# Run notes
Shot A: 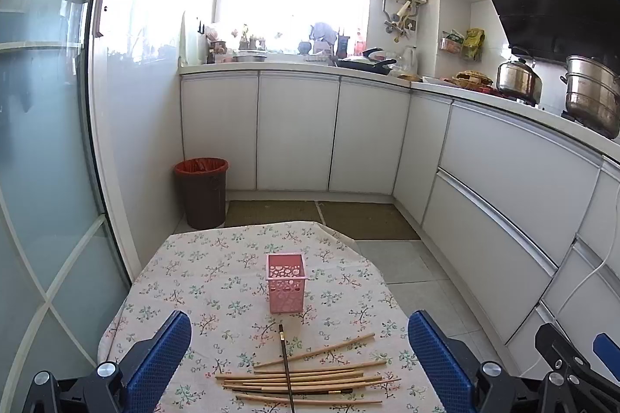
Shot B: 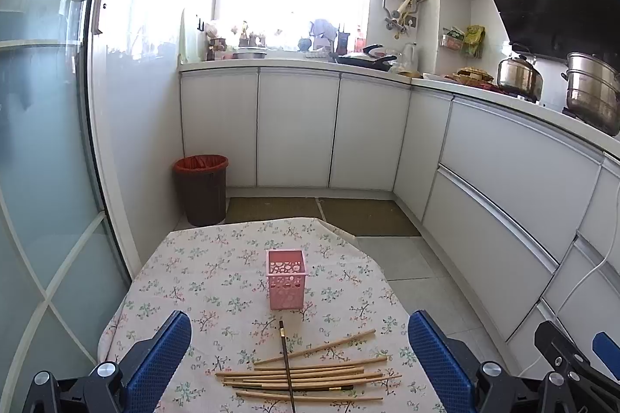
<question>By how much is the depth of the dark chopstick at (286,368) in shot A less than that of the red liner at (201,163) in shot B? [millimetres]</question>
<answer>855</answer>
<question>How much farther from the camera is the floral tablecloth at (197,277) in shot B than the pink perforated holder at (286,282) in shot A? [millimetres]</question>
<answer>105</answer>
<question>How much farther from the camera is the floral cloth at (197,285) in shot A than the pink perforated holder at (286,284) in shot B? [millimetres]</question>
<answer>84</answer>
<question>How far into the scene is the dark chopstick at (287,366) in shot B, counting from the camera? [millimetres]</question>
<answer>418</answer>
